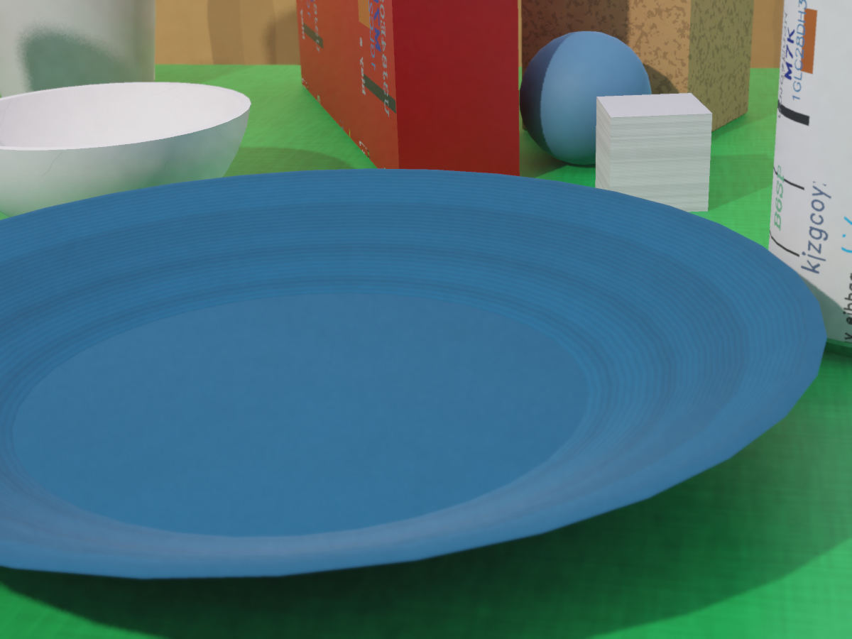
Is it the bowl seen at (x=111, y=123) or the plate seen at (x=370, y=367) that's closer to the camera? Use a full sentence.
Depth-wise, of the bowl seen at (x=111, y=123) and the plate seen at (x=370, y=367), the nearer is the plate.
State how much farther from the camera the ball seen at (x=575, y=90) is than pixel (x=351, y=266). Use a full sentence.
The ball seen at (x=575, y=90) is farther from the camera than pixel (x=351, y=266) by 8.6 centimetres.
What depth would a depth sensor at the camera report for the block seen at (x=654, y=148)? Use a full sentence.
Seen from the camera, the block seen at (x=654, y=148) lies at a depth of 37.1 centimetres.
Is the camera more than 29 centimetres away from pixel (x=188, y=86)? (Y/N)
Y.
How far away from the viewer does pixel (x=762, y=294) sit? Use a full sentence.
The depth of pixel (x=762, y=294) is 25.4 centimetres.
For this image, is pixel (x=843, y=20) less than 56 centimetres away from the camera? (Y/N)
Y.
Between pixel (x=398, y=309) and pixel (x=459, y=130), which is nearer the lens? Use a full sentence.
Pixel (x=459, y=130) and pixel (x=398, y=309) differ in depth, and the closer of them is pixel (x=398, y=309).
